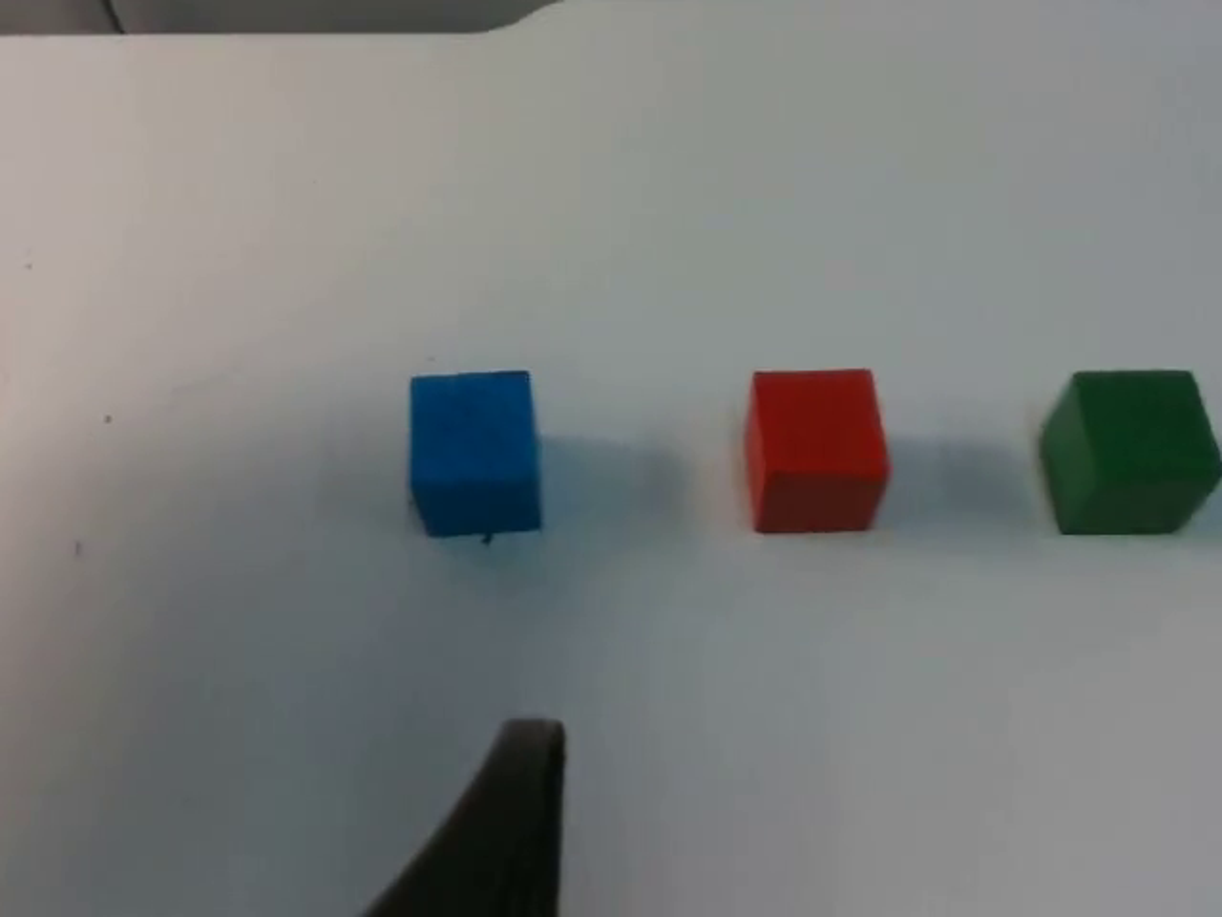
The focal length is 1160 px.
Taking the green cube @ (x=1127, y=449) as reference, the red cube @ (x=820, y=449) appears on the left side in the photo.
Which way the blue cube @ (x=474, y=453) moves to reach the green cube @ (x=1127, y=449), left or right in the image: right.
